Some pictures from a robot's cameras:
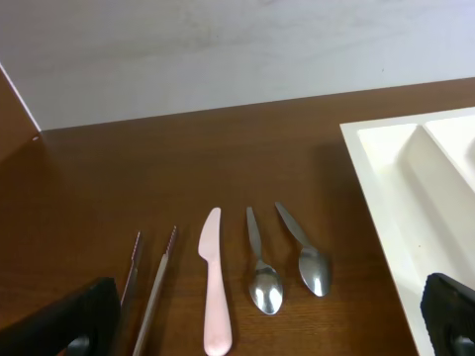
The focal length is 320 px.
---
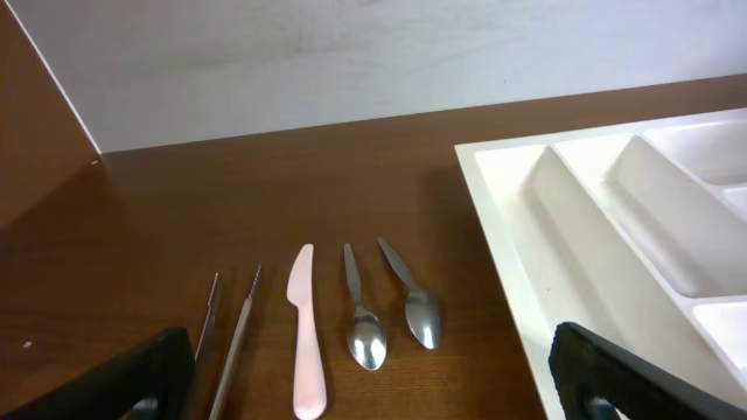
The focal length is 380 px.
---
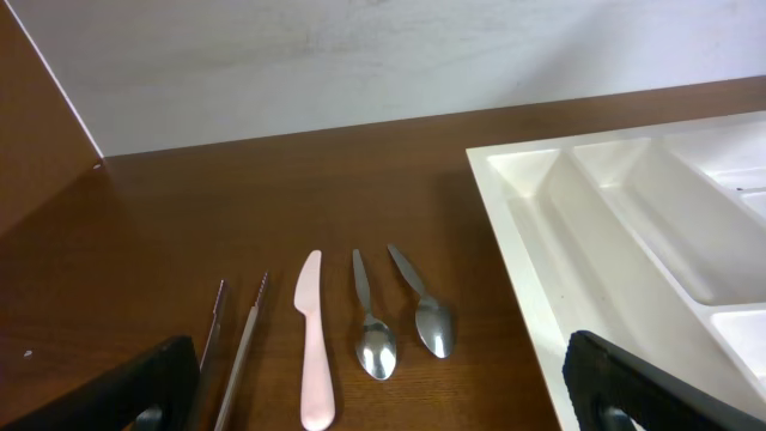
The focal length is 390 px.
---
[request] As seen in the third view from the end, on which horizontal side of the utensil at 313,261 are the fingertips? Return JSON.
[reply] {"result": "left"}
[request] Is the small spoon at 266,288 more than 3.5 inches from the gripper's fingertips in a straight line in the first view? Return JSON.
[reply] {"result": true}
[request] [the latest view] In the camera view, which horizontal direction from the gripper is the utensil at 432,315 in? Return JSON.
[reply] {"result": "right"}
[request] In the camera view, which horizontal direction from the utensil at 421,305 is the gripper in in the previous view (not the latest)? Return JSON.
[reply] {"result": "left"}
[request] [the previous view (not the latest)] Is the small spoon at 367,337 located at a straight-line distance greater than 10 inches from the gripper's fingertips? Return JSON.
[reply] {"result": false}
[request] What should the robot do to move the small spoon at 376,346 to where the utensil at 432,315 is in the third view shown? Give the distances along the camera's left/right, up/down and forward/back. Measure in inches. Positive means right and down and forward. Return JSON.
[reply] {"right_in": 1.6, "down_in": -0.7, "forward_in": 0.5}
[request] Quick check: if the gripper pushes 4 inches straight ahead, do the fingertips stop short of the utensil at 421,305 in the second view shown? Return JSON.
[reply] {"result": true}
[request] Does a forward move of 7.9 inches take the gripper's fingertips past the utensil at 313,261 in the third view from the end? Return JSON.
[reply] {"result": true}
